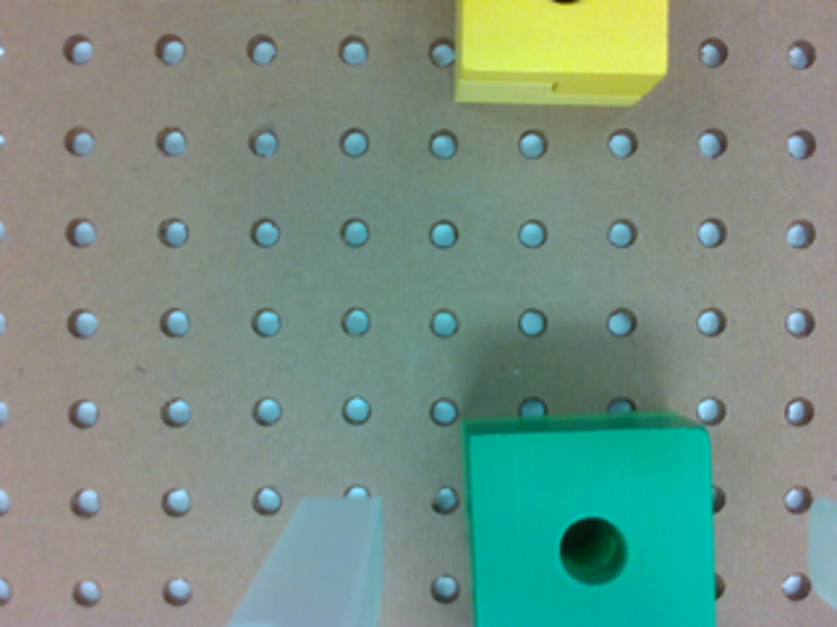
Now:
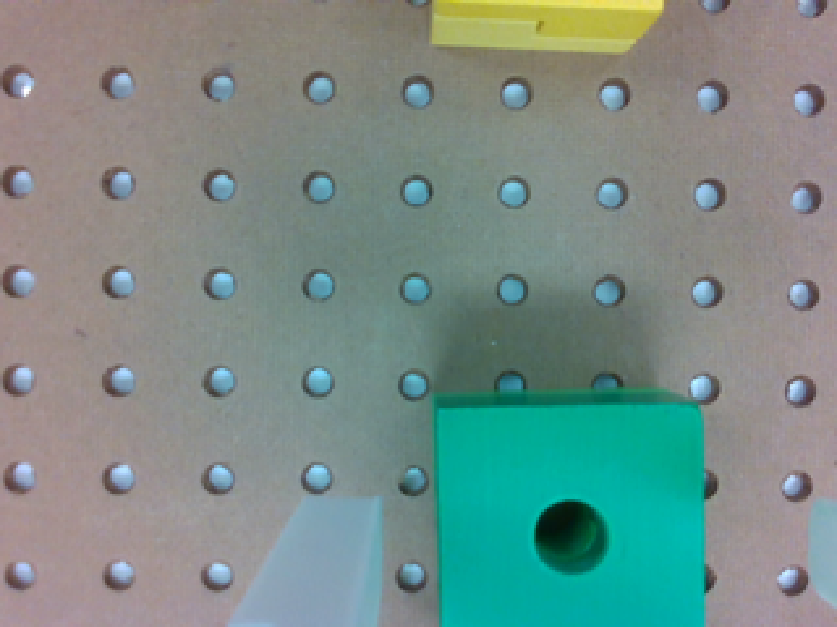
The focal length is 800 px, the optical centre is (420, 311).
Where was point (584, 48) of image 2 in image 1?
[595, 102]
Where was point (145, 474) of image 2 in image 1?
[200, 498]
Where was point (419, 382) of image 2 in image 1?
[449, 409]
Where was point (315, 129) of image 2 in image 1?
[350, 180]
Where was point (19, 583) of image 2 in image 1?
[86, 601]
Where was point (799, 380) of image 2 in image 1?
[798, 401]
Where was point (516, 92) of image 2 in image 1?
[533, 143]
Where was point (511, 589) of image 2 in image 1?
[540, 598]
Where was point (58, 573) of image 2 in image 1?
[121, 590]
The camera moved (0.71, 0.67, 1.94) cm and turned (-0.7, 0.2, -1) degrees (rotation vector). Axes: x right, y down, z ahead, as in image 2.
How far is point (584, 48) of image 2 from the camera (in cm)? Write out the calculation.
Match in image 1: (595, 102)
Lens distortion: small
Corrected for the turn = (595, 102) rotated by (0.7, -0.2, 1) degrees = (596, 95)
Disparity in y = 95 - 48 = 47 px
Pixels from centre = 95 - 311 = -216 px
Depth = (focal length * move down - pixels from centre * move ahead) / disparity = (800 * 0.67 - (-216) * 1.94) / 47 = (536 - (-419.04)) / 47 = 955.04 / 47 = 20.3 cm
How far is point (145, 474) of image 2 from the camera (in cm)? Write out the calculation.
Match in image 1: (200, 498)
Lens distortion: small
Corrected for the turn = (200, 498) rotated by (0.7, -0.2, 1) degrees = (194, 484)
Disparity in x = 194 - 145 = 49 px
Pixels from centre = 194 - 420 = -226 px
Depth = (focal length * move right - pixels from centre * move ahead) / disparity = (800 * 0.71 - (-226) * 1.94) / 49 = (568 - (-438.44)) / 49 = 1006.44 / 49 = 20.5 cm
